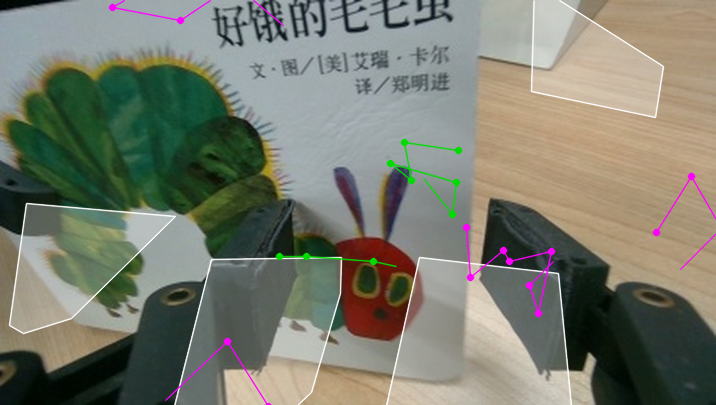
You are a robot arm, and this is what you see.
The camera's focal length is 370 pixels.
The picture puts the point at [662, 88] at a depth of 18.3 cm.
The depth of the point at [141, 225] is 11.6 cm.
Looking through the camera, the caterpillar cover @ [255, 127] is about 8.4 cm away.
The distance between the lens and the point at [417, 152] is 7.8 cm.
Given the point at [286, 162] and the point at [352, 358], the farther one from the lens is the point at [352, 358].
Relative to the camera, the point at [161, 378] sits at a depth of 4.5 cm.
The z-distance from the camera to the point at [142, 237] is 11.6 cm.
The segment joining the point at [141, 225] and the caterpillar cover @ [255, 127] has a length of 6.1 cm.
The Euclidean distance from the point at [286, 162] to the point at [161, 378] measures 5.9 cm.
